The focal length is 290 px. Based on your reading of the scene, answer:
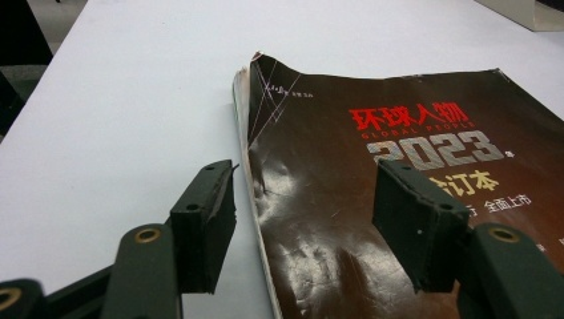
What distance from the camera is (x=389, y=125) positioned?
0.576 feet

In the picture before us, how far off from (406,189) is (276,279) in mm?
61

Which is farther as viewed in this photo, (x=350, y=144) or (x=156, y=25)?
(x=156, y=25)

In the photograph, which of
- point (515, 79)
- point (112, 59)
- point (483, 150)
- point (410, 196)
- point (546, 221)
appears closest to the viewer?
point (410, 196)

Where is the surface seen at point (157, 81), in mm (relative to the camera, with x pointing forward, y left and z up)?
(199, 86, 54)

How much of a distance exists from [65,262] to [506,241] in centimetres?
14.5

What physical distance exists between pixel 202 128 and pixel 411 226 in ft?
0.426

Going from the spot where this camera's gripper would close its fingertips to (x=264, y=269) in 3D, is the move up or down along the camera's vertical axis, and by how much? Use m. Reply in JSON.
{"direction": "down", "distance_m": 0.037}

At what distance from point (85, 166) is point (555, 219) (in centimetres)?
23.5

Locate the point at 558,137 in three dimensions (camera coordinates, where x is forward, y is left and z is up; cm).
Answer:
(18.4, -17.8, 1.4)

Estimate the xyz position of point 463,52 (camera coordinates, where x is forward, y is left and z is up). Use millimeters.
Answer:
(264, -168, 99)

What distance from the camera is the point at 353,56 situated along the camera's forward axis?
9.59 inches

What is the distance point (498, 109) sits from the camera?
0.653 ft

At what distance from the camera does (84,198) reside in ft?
0.438

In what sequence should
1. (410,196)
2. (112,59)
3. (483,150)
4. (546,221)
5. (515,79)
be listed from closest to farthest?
(410,196) < (546,221) < (483,150) < (112,59) < (515,79)

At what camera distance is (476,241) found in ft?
0.201

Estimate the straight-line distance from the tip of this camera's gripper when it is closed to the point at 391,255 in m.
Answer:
0.050

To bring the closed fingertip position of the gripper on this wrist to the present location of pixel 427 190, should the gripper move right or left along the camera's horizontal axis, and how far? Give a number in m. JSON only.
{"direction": "right", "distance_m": 0.029}

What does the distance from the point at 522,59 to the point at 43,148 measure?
1.230 ft

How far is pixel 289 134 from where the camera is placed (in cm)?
15.9

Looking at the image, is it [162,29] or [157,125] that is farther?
[162,29]

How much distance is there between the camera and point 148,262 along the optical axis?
0.184ft

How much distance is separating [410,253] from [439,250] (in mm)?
10

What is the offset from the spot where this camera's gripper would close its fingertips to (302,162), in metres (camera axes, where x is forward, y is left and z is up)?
(0.035, -0.001, 0.006)

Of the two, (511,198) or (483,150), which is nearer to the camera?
(511,198)

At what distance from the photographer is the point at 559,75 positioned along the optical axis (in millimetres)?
247

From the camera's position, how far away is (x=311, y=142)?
0.519ft
